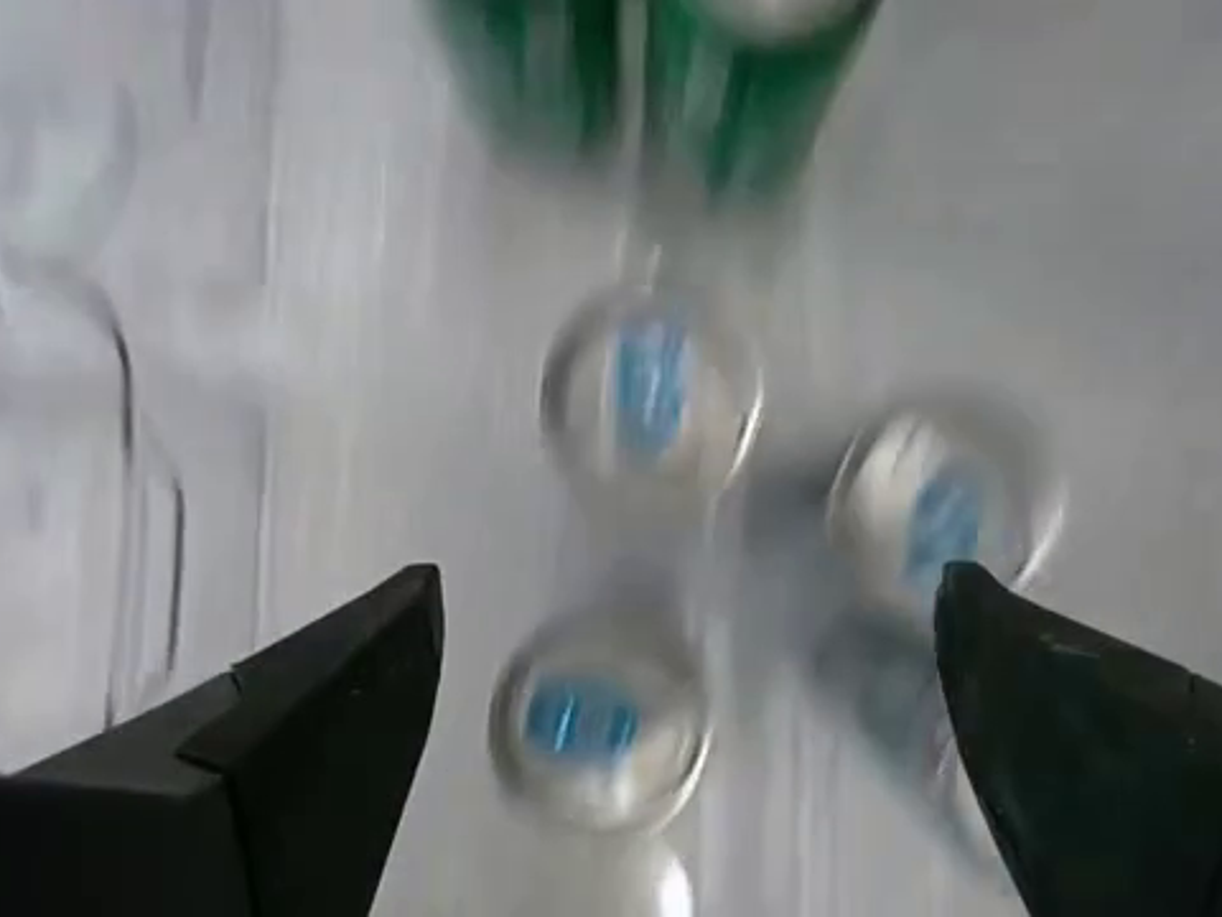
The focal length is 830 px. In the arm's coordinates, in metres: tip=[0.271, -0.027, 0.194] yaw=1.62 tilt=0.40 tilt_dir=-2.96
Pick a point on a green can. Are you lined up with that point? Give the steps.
Green can: pixel (744, 54)
Where the gripper would land: (676, 542)
Error right in the picture ≈ 0.019 m
Error up in the picture ≈ 0.140 m
Picture right, in the arm's axes = (cos(yaw), sin(yaw)) = (cos(1.62), sin(1.62)) = (-0.049, 0.999)
Picture up, in the arm's axes = (-sin(yaw), cos(yaw)) = (-0.999, -0.049)
Move = error right * picture right + error up * picture up = 0.019 * (-0.049, 0.999) + 0.140 * (-0.999, -0.049) = (-0.141, 0.012) m
Goal = tip + move = (0.271, -0.027) + (-0.141, 0.012) = (0.130, -0.015) m
Length of the move = sqrt((-0.141)^2 + 0.012^2) = 0.142 m
Lined up (within 0.02 m)? 0.142 >= 0.02, so no
